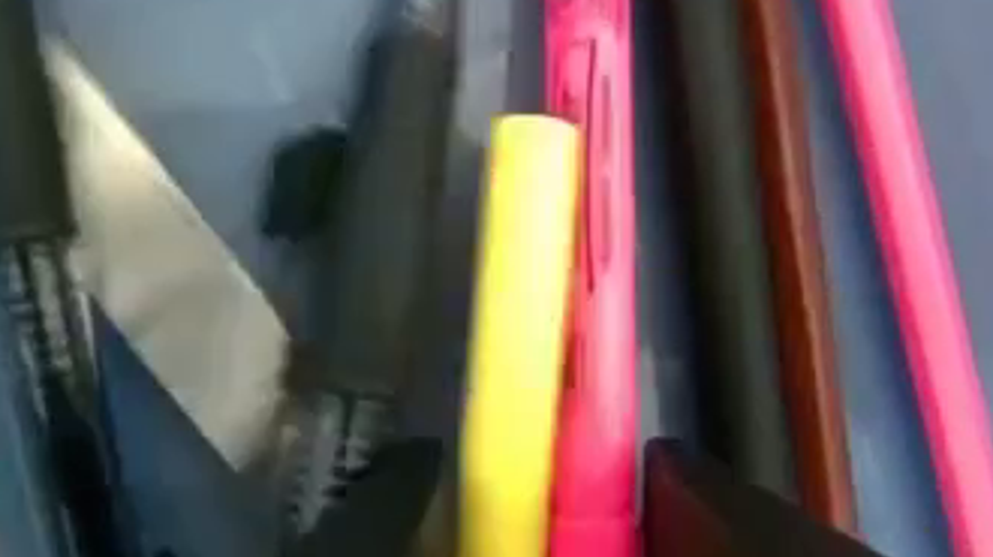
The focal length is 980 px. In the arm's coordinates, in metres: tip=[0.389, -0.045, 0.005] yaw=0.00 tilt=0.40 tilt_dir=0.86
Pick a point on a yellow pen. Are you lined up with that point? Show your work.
Yellow pen: at (504, 365)
Spot straight below the gripper: (540, 473)
Offset right in the image ≈ -0.008 m
Offset up in the image ≈ 0.014 m
Image right, in the arm's axes = (cos(yaw), sin(yaw)) = (cos(0.00), sin(0.00)) = (1.000, 0.000)
Image up, in the arm's axes = (-sin(yaw), cos(yaw)) = (0.000, 1.000)
Move = offset right * image right + offset up * image up = -0.008 * (1.000, 0.000) + 0.014 * (0.000, 1.000) = (-0.008, 0.014) m
Target = tip + move = (0.389, -0.045) + (-0.008, 0.014) = (0.381, -0.031) m
Distance to move = sqrt((-0.008)^2 + 0.014^2) = 0.016 m
Lined up (within 0.02 m)? 0.016 < 0.02, so yes
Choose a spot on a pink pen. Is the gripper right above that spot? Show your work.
Pink pen: at (591, 121)
Spot straight below the gripper: (540, 473)
Offset right in the image ≈ 0.002 m
Offset up in the image ≈ 0.038 m
Image right, in the arm's axes = (cos(yaw), sin(yaw)) = (cos(0.00), sin(0.00)) = (1.000, 0.000)
Image up, in the arm's axes = (-sin(yaw), cos(yaw)) = (0.000, 1.000)
Move = offset right * image right + offset up * image up = 0.002 * (1.000, 0.000) + 0.038 * (0.000, 1.000) = (0.002, 0.038) m
Target = tip + move = (0.389, -0.045) + (0.002, 0.038) = (0.391, -0.007) m
Distance to move = sqrt(0.002^2 + 0.038^2) = 0.038 m
Lined up (within 0.02 m)? 0.038 >= 0.02, so no
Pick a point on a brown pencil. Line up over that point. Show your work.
Brown pencil: at (795, 278)
Spot straight below the gripper: (540, 473)
Offset right in the image ≈ 0.027 m
Offset up in the image ≈ 0.022 m
Image right, in the arm's axes = (cos(yaw), sin(yaw)) = (cos(0.00), sin(0.00)) = (1.000, 0.000)
Image up, in the arm's axes = (-sin(yaw), cos(yaw)) = (0.000, 1.000)
Move = offset right * image right + offset up * image up = 0.027 * (1.000, 0.000) + 0.022 * (0.000, 1.000) = (0.027, 0.022) m
Target = tip + move = (0.389, -0.045) + (0.027, 0.022) = (0.416, -0.023) m
Distance to move = sqrt(0.027^2 + 0.022^2) = 0.035 m
Lined up before moving (within 0.02 m)? 0.035 >= 0.02, so no
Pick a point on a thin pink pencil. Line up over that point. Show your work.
Thin pink pencil: at (880, 215)
Spot straight below the gripper: (540, 473)
Offset right in the image ≈ 0.043 m
Offset up in the image ≈ 0.029 m
Image right, in the arm's axes = (cos(yaw), sin(yaw)) = (cos(0.00), sin(0.00)) = (1.000, 0.000)
Image up, in the arm's axes = (-sin(yaw), cos(yaw)) = (0.000, 1.000)
Move = offset right * image right + offset up * image up = 0.043 * (1.000, 0.000) + 0.029 * (0.000, 1.000) = (0.043, 0.029) m
Target = tip + move = (0.389, -0.045) + (0.043, 0.029) = (0.432, -0.016) m
Distance to move = sqrt(0.043^2 + 0.029^2) = 0.052 m
Lined up before moving (within 0.02 m)? 0.052 >= 0.02, so no
